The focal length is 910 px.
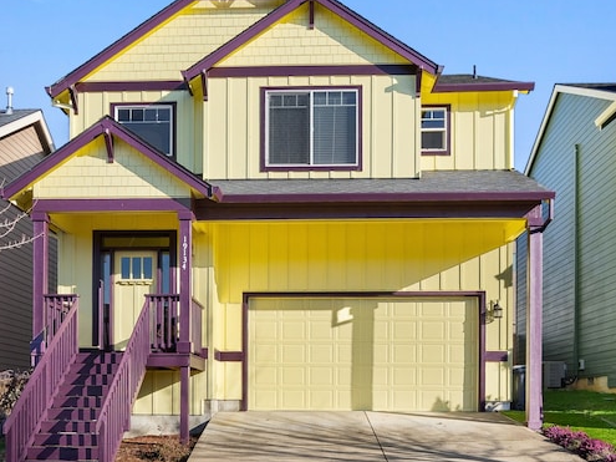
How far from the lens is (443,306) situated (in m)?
16.3

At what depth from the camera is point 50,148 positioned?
22079 mm

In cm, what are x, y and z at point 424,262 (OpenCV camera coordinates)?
(210, 56, 1627)

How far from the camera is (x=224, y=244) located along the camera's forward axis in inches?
643

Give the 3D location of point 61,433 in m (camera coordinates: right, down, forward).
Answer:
(-3.25, 2.68, 11.94)

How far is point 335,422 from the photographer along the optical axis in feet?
48.7

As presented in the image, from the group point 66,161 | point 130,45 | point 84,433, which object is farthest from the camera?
point 130,45

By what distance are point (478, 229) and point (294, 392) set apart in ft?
14.4

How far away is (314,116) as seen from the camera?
1571cm

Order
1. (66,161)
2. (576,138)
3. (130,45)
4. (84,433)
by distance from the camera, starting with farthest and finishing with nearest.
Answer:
(576,138), (130,45), (66,161), (84,433)

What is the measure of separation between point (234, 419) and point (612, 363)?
8907 millimetres

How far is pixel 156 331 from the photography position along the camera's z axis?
46.2 feet

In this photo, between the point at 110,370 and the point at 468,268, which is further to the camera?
the point at 468,268

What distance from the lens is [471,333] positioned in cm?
1623

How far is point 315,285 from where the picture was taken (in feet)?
53.3

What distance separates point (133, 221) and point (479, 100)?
6589mm

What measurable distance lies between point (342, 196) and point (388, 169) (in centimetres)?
151

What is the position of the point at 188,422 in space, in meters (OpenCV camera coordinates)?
(-1.88, 3.01, 14.23)

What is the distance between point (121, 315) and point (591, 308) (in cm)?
1155

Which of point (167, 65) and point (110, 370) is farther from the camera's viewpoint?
point (167, 65)

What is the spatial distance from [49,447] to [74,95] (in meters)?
7.25

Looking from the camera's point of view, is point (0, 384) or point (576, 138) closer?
point (0, 384)

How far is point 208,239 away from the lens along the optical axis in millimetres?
15688
